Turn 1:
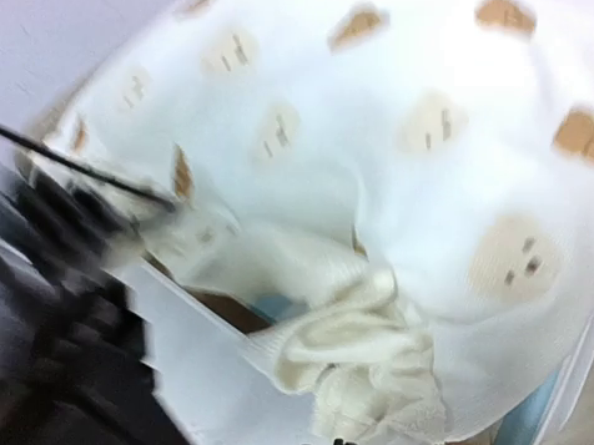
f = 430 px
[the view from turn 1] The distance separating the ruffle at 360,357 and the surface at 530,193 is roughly 9.4 cm.
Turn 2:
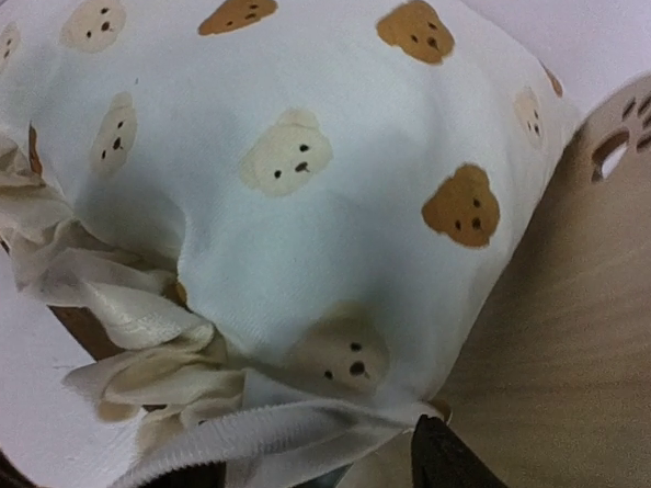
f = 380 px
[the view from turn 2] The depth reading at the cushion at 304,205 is 14.0 cm.
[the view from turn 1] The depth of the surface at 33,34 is 48.1 cm.
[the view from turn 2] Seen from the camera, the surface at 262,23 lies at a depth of 14.9 cm.
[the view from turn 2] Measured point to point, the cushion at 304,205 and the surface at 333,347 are 5.3 cm apart.
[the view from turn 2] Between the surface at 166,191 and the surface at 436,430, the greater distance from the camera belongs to the surface at 166,191.
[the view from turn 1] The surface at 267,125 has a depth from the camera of 21.6 cm.
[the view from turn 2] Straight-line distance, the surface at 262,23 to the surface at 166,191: 8.6 cm.
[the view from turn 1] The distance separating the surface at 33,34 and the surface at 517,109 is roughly 59.8 cm.
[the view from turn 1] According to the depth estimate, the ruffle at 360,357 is 15.3 cm from the camera.
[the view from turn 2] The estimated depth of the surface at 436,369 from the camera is 14.1 cm.
